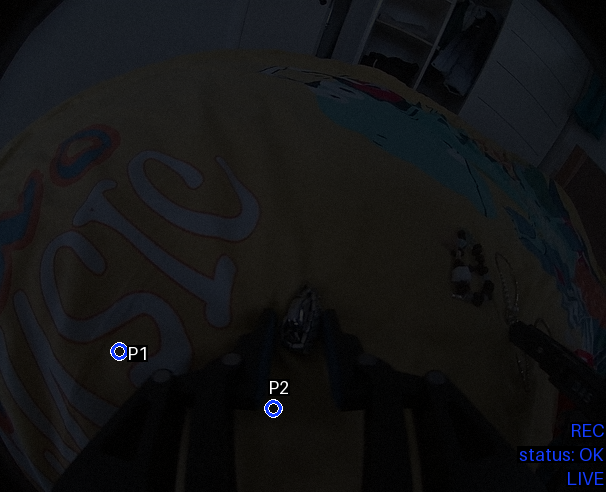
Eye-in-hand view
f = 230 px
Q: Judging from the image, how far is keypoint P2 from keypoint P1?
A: Approximately 0.069 m.
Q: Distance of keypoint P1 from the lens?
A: Approximately 0.068 m.
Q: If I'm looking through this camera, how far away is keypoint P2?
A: Approximately 0.081 m.
